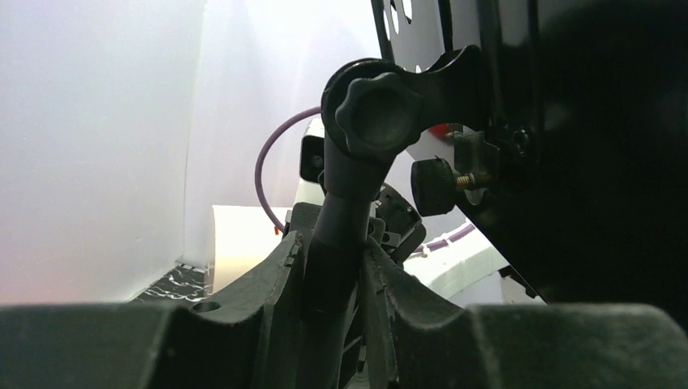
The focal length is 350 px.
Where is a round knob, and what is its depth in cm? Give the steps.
Location: (378, 109)
Edges: (335, 115), (419, 115)
Apparent size = 419 - 335 = 84 px
Physical size: about 2.8 cm
Distance from the camera = focal length * physical size / apparent size = 350 * 2.8 / 84 = 11.7 cm
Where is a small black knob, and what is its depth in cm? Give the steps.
Location: (433, 186)
Edges: (429, 160), (437, 214)
Apparent size = sqrt((437 - 429)^2 + (214 - 160)^2) = 55 px
Physical size: about 2.4 cm
Distance from the camera = focal length * physical size / apparent size = 350 * 2.4 / 55 = 15.3 cm
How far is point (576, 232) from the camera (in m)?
0.114
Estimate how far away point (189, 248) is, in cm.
94.5
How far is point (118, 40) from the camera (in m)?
0.595
